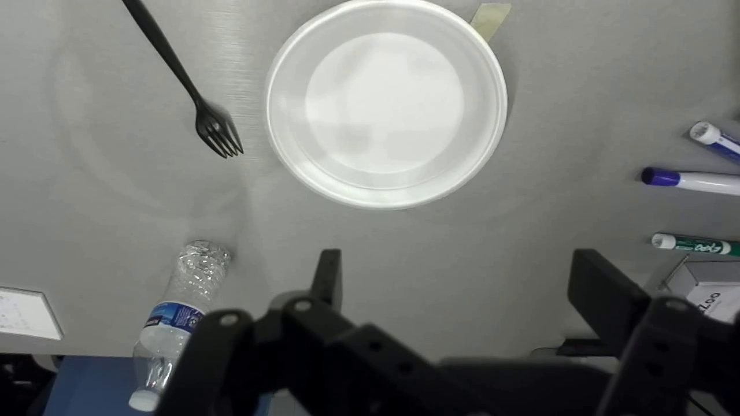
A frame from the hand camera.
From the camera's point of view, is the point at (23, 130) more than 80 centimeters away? Nope
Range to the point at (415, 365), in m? 0.087 meters, roughly.
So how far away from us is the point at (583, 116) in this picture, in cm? That's 41.6 centimeters.
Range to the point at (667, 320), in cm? About 10.8 centimeters from the camera.
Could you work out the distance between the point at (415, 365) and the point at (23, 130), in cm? Straight line: 52.7 centimeters.
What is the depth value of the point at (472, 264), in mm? Approximately 570 millimeters.
